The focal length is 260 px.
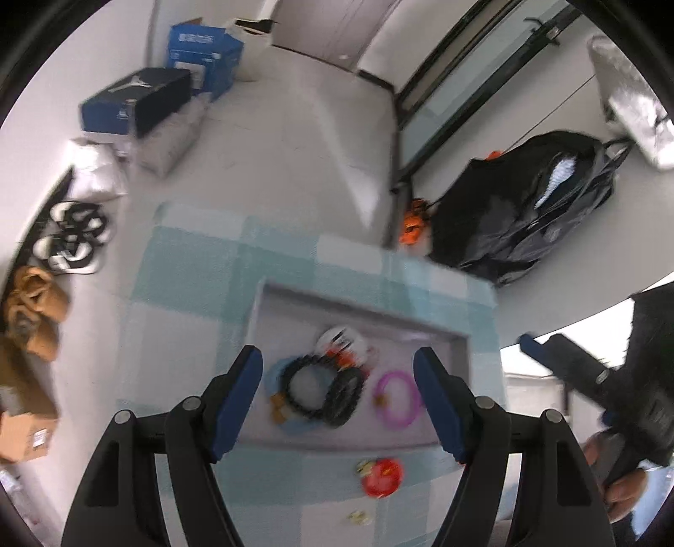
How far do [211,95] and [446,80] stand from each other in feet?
3.576

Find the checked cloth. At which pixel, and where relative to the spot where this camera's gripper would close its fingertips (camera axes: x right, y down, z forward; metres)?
(190, 274), offset (-0.116, -0.045, 0.053)

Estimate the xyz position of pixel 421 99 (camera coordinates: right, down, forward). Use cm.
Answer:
(46.7, -102.6, 109.7)

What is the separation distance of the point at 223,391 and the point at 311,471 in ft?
0.470

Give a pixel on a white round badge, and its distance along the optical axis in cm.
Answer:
(339, 339), 20.7 cm

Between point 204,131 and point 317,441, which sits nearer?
point 317,441

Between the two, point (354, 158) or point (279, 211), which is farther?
point (354, 158)

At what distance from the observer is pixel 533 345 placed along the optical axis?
0.495 ft

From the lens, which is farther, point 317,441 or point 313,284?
point 313,284

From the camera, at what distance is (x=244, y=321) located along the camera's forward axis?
0.629 feet

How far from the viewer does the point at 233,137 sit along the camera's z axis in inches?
31.94

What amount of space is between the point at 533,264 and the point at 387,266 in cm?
36.0

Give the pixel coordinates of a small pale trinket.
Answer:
(358, 516)

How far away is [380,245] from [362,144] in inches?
23.83

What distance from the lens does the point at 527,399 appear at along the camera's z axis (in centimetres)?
106.5

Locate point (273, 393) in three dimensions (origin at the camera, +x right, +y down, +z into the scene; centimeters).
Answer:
(-4.6, 7.9, 17.5)

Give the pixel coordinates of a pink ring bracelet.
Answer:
[399, 400]

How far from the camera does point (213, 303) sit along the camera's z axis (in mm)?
185

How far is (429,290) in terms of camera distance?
0.291 meters

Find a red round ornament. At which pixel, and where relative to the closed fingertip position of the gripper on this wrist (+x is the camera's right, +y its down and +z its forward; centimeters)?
(382, 478), offset (4.1, 13.4, 5.0)

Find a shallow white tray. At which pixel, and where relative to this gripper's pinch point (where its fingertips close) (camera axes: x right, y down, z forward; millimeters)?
(270, 303), offset (-45, -23, 41)

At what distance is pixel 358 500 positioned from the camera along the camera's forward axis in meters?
0.169

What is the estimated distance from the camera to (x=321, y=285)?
232 millimetres
